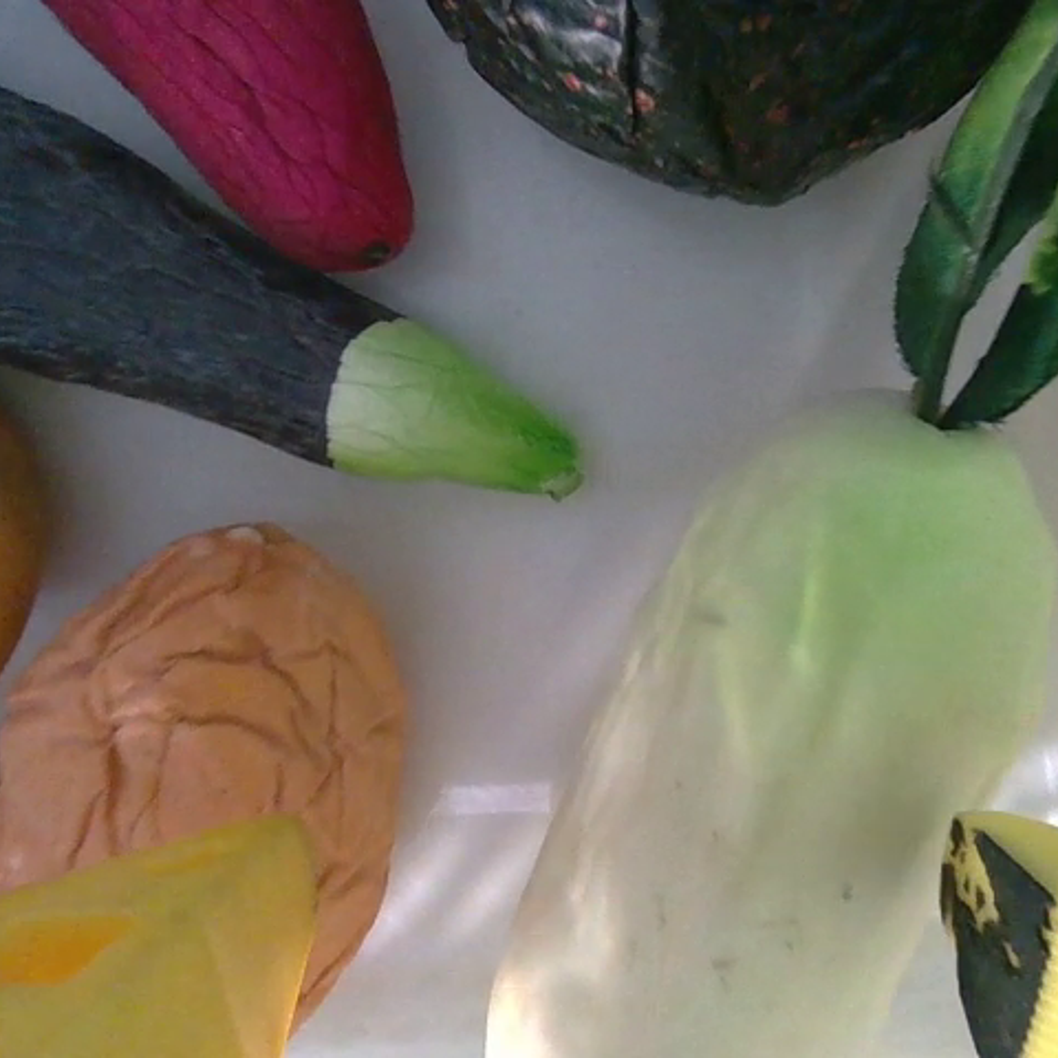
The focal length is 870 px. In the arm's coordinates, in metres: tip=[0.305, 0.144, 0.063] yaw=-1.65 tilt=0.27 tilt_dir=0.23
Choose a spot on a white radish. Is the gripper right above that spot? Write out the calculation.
White radish: pixel (801, 728)
Spot straight below the gripper: (629, 843)
Offset right in the picture: about 0.018 m
Offset up in the picture: about 0.016 m
Picture right, in the arm's axes = (cos(yaw), sin(yaw)) = (cos(-1.65), sin(-1.65)) = (-0.079, -0.997)
Picture up, in the arm's axes = (-sin(yaw), cos(yaw)) = (0.997, -0.079)
Move = offset right * picture right + offset up * picture up = 0.018 * (-0.079, -0.997) + 0.016 * (0.997, -0.079) = (0.015, -0.019) m
Goal = tip + move = (0.305, 0.144) + (0.015, -0.019) = (0.320, 0.125) m
Distance to move = sqrt(0.015^2 + (-0.019)^2) = 0.024 m
Lined up (within 0.02 m)? 0.024 >= 0.02, so no
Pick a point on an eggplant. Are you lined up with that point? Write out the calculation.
Eggplant: pixel (139, 287)
Spot straight below the gripper: (629, 843)
Offset right in the picture: about -0.061 m
Offset up in the picture: about 0.062 m
Picture right, in the arm's axes = (cos(yaw), sin(yaw)) = (cos(-1.65), sin(-1.65)) = (-0.079, -0.997)
Picture up, in the arm's axes = (-sin(yaw), cos(yaw)) = (0.997, -0.079)
Move = offset right * picture right + offset up * picture up = -0.061 * (-0.079, -0.997) + 0.062 * (0.997, -0.079) = (0.067, 0.056) m
Goal = tip + move = (0.305, 0.144) + (0.067, 0.056) = (0.372, 0.200) m
Distance to move = sqrt(0.067^2 + 0.056^2) = 0.087 m
Lined up (within 0.02 m)? 0.087 >= 0.02, so no
